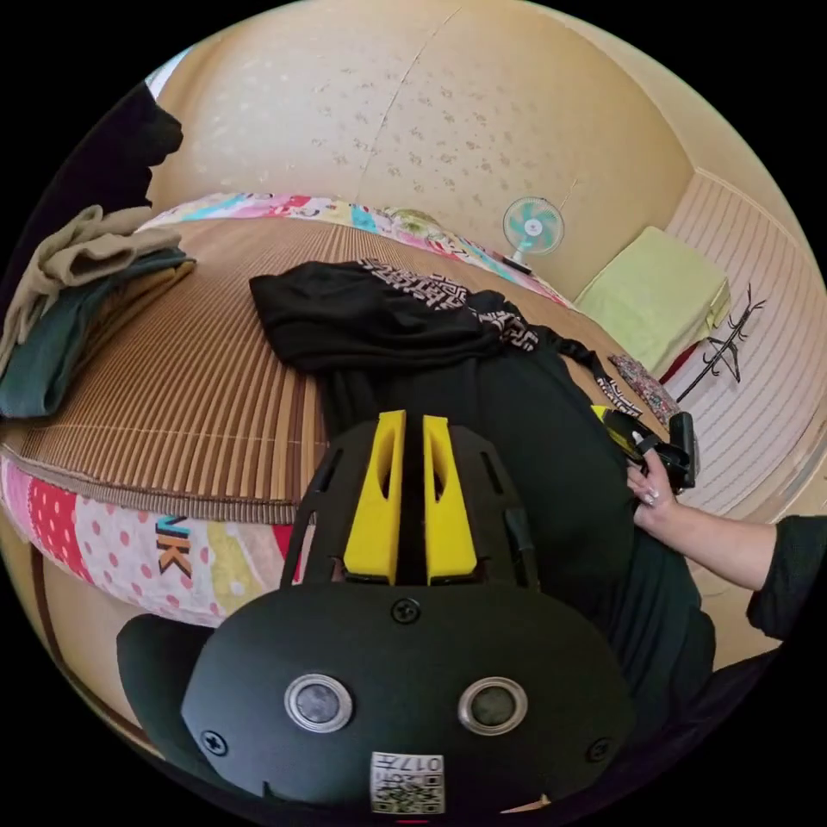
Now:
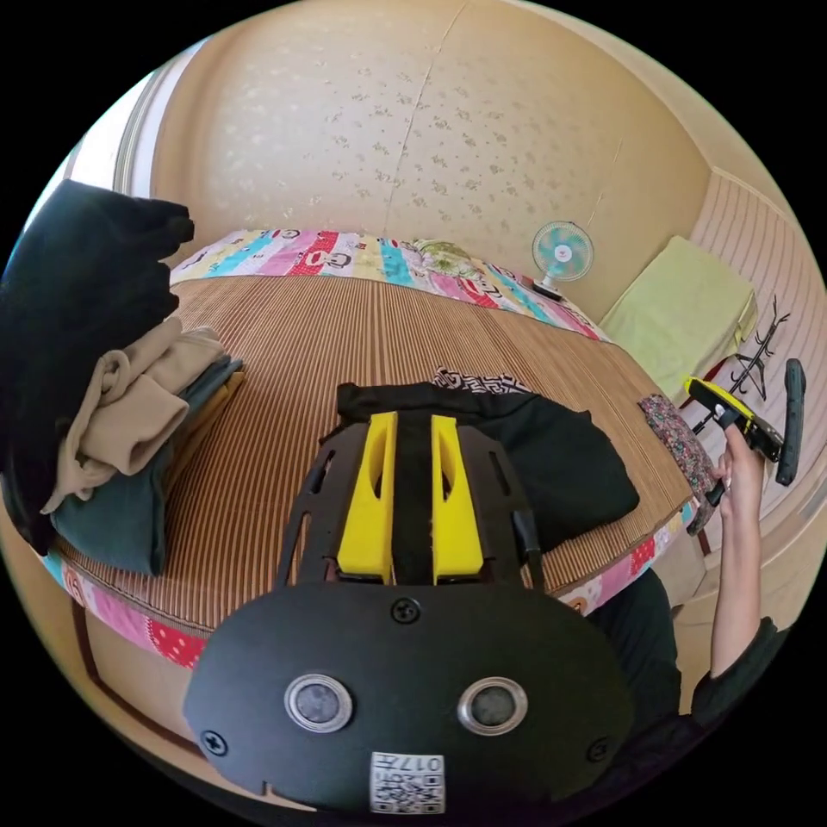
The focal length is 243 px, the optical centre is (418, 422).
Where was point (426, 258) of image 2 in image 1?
[396, 220]
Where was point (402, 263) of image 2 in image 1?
[371, 221]
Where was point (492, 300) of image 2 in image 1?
[458, 257]
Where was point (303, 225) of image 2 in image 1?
[277, 189]
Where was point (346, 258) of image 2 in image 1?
[315, 211]
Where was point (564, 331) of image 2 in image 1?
[532, 293]
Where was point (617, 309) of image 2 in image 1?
[587, 293]
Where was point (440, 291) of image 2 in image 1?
[406, 242]
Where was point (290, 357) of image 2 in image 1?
[241, 256]
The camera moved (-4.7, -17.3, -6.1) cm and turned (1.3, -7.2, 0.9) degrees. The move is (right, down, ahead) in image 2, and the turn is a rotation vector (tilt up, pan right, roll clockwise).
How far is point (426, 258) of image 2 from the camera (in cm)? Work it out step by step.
Same point in image 1: (396, 220)
Lens distortion: too large to triangulate
Estimated depth ≈ 113.3 cm
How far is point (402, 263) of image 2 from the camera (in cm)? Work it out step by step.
Same point in image 1: (371, 221)
Lens distortion: too large to triangulate
Estimated depth ≈ 101.9 cm
